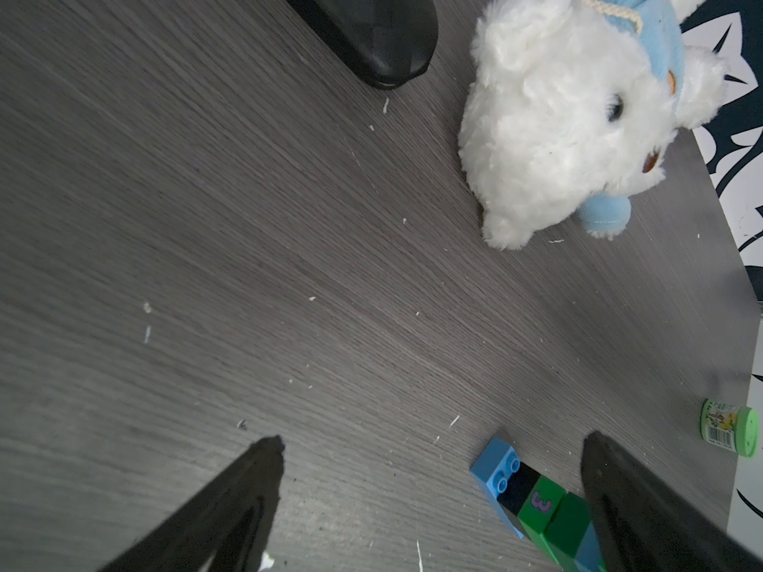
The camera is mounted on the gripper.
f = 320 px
Is 4 inches more than the distance from the fingertips to the blue brick @ <498, 471>?
No
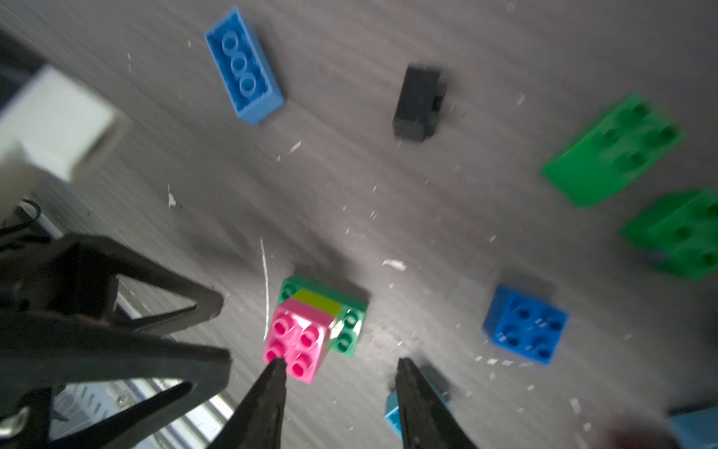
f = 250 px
Is 2 inches more than the distance from the fingertips to the blue square?
No
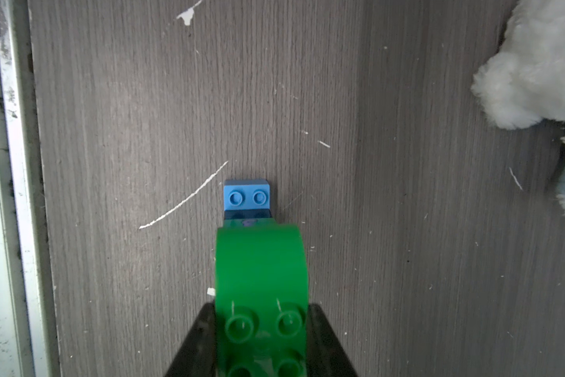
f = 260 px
Is 0.3 inches more than the distance from the fingertips to the green round-ended brick @ <261, 267>?
No
